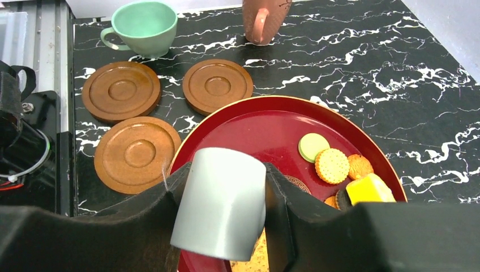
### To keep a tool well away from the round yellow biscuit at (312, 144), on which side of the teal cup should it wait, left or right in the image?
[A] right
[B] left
B

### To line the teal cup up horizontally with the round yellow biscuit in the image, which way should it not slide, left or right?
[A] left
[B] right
A

